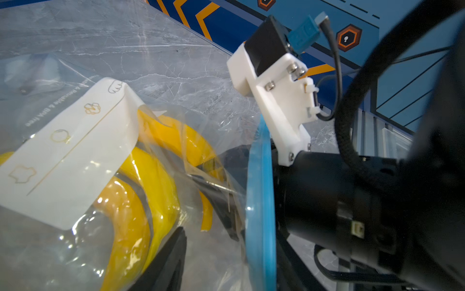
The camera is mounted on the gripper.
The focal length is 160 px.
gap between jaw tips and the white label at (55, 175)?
142 mm.

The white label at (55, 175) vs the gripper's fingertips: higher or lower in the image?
Higher.

